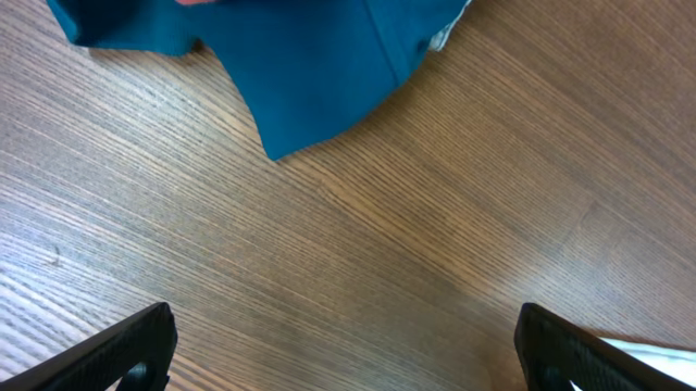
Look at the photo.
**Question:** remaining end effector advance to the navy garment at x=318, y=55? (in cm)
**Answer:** ~8.2cm

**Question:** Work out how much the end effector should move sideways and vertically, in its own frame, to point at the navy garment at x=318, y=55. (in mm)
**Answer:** 12mm to the left, then 60mm up

